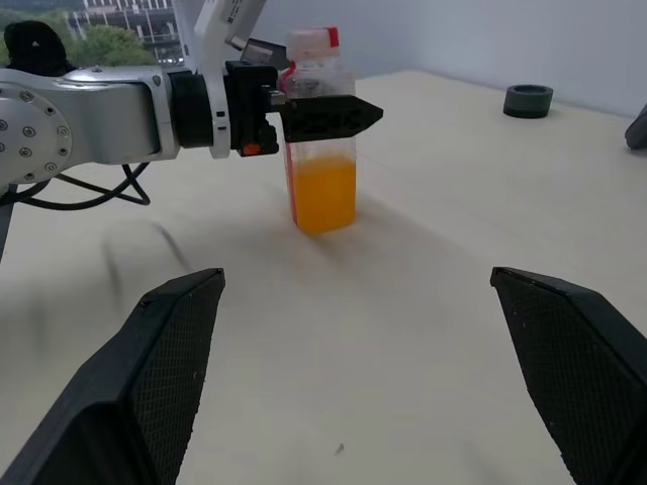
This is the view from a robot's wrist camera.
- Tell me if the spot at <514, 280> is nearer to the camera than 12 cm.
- yes
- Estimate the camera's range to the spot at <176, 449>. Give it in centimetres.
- 7.1 cm
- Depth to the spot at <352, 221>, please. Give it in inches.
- 14.4 in
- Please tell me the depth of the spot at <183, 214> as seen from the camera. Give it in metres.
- 0.396 m
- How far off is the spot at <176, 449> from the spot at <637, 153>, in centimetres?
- 58.0 cm
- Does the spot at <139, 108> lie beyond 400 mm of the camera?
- no
